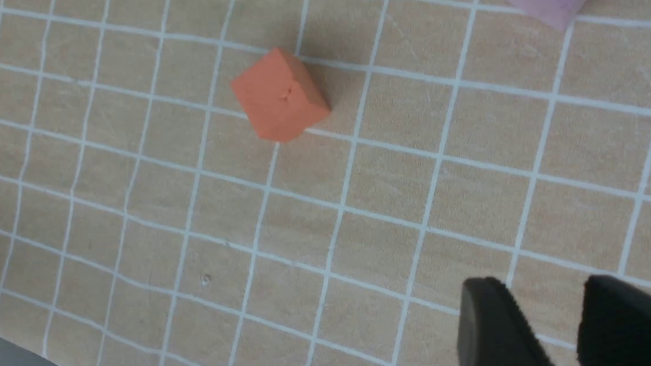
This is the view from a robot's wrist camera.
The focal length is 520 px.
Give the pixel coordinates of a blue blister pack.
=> I can't spot any blue blister pack.
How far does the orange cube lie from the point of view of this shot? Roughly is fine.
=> Its depth is about 28 cm.
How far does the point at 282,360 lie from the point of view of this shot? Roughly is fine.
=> Approximately 31 cm.
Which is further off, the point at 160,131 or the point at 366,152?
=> Looks like the point at 160,131.
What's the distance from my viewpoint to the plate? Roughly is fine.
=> I don't see the plate anywhere in the frame.
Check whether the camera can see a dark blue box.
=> no
